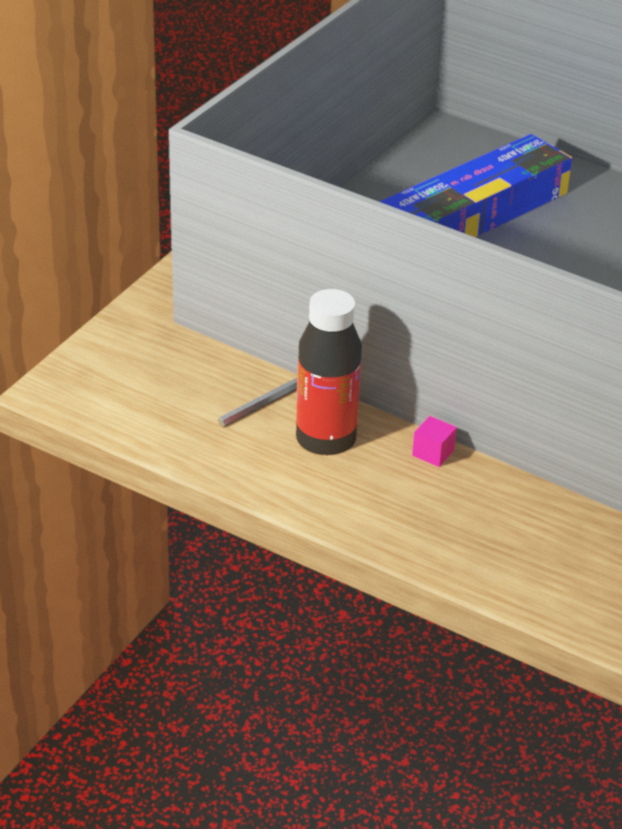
**Estimate the real-world distance between the bottle near (329, 376) and the box near (490, 187). Roughly is fine. Tell me briefly.**
I'd say 1 ft.

**Taking depth into account, what's the distance between the surface at (129, 277) and the surface at (398, 334)? Roughly is fine. Tell me briefly.**
Best guess: 3 ft.

**Could you estimate how far the box near (490, 187) is from the camera? Roughly is fine. Tell me briefly.**
Around 5 ft.

**Of the surface at (603, 187) and the bottle near (329, 376), which is a longer way from the camera? Tell me briefly.**
The surface at (603, 187) sits farther back.

**What distance is the cube near (434, 441) from the camera at? Roughly is fine. Tell me briefly.**
Depth: 4 ft.

**Quick one: the surface at (520, 307) nearer the lens than the surface at (129, 277)? Yes or no?**
Yes.

**what depth is the surface at (398, 334) at
Roughly is fine. Tell me briefly.**
About 4 ft.

**How much farther than the surface at (438, 356) is the surface at (534, 46) from the camera? Roughly is fine. Tell me briefly.**
by 1 ft

